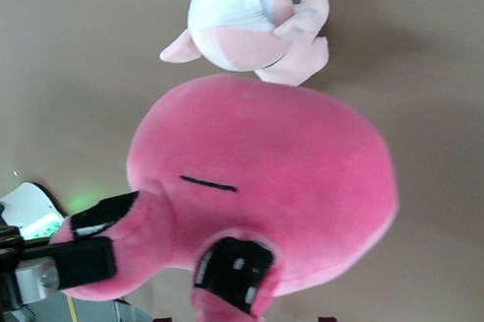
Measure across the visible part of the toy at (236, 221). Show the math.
Physical size ≈ 14.7 cm
Opposite edges: (132, 141), (319, 284)
Size in pixels = √((319 - 132)² + (284 - 141)²) = 235 px
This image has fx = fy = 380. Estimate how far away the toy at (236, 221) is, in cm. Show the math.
Distance from the camera = focal length · physical size / size in pixels = 380 · 14.7 / 235 = 23.8 cm
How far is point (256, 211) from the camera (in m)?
0.215
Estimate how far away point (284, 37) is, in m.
0.353
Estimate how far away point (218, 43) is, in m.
0.352
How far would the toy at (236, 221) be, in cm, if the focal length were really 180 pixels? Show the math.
Distance from the camera = focal length · physical size / size in pixels = 180 · 14.7 / 235 = 11.3 cm
